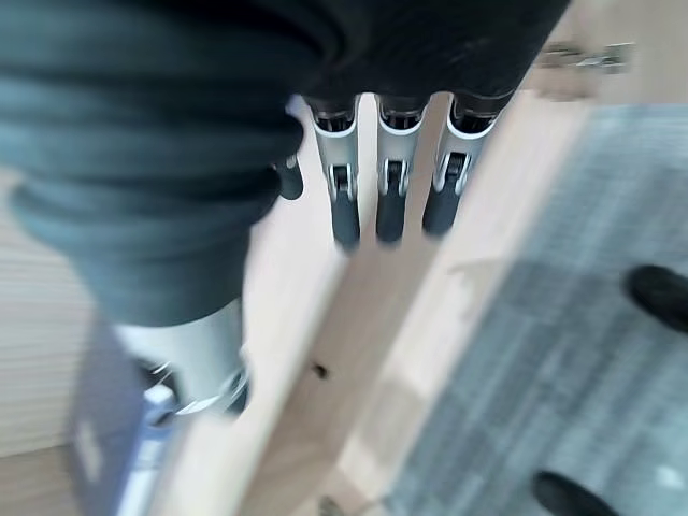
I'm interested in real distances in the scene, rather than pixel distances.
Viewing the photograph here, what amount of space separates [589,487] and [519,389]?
0.538 ft

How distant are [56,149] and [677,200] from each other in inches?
28.27

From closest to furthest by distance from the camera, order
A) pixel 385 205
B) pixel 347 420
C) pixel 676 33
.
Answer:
pixel 385 205
pixel 676 33
pixel 347 420

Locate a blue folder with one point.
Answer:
(108, 452)

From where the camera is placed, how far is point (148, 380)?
18.9 cm

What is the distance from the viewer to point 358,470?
0.70 meters

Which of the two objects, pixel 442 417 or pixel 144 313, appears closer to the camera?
pixel 144 313

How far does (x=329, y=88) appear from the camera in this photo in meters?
0.07

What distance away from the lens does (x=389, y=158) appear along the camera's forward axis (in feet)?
0.46

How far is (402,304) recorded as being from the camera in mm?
673

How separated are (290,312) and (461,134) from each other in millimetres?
251

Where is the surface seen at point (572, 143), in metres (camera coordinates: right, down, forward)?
(0.382, -0.203, 0.530)

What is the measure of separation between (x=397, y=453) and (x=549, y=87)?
26.47 inches

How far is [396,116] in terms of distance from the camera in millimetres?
120

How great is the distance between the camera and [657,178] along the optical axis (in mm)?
512

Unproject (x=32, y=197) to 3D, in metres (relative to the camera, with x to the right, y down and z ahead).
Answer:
(-0.060, -0.016, 0.070)

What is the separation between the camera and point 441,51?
6.3 cm

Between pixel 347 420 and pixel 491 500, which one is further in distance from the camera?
pixel 347 420
